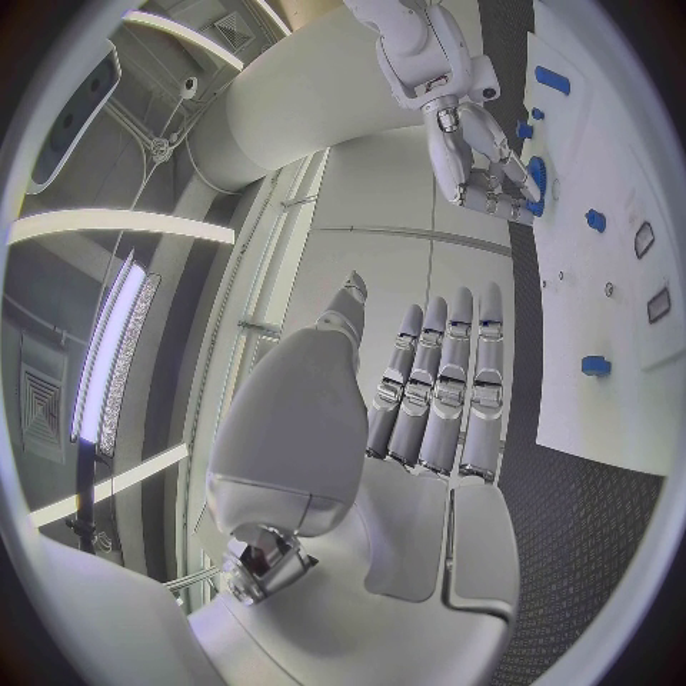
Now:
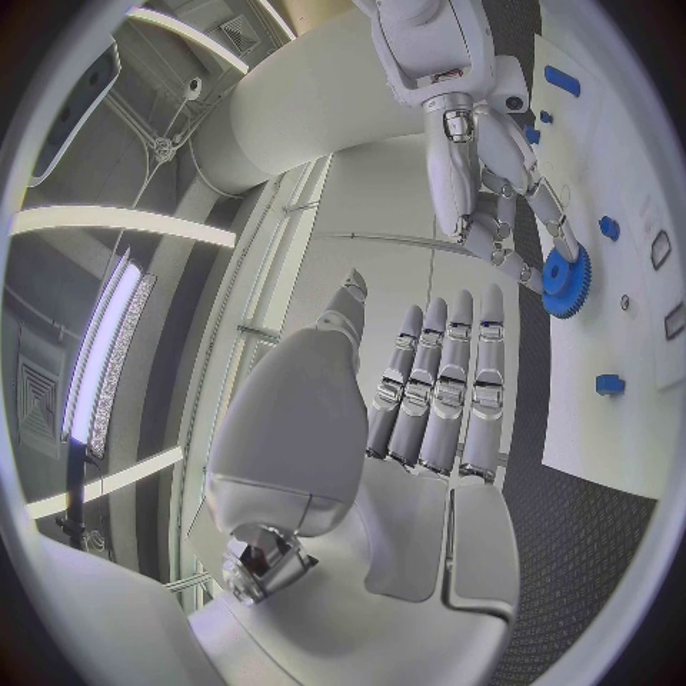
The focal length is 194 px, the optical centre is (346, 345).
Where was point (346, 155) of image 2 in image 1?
[343, 148]
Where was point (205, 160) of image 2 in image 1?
[202, 158]
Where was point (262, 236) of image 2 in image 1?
[261, 232]
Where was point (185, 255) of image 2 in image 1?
[184, 253]
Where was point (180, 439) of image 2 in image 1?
[185, 436]
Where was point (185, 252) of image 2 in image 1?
[184, 250]
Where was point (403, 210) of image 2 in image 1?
[401, 203]
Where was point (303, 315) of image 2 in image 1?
[304, 309]
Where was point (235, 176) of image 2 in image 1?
[232, 173]
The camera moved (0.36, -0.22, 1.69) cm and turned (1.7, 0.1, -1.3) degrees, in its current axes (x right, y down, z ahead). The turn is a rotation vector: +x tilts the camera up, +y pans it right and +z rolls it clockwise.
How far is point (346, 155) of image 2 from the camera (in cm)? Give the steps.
Same point in image 1: (343, 148)
Lens distortion: small
With the camera's turn undone = (343, 148) rotated by (-1.7, -0.1, 1.3) degrees = (347, 159)
Shift in y = 159 - 155 = 4 px, too small to triangulate
Depth ≈ 141.4 cm
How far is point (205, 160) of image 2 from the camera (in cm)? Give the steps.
Same point in image 1: (202, 158)
Lens distortion: too large to triangulate
Depth ≈ 134.2 cm
